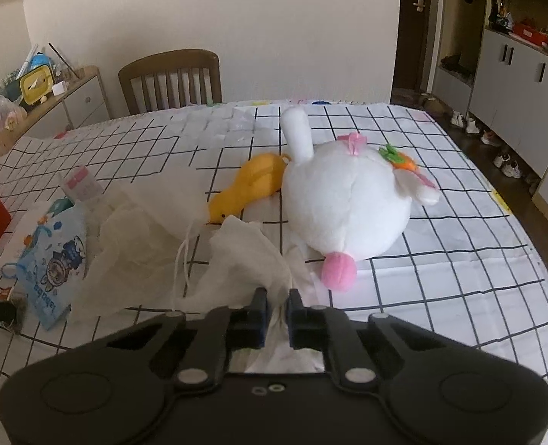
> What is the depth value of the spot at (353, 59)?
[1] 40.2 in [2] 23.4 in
1
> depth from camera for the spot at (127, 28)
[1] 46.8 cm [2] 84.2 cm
2
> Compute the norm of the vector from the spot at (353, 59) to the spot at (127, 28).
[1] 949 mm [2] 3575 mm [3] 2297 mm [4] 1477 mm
1
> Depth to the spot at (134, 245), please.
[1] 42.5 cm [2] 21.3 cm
2
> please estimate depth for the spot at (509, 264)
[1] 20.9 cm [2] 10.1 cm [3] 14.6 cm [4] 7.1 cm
1
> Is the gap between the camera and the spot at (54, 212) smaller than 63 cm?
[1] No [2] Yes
2
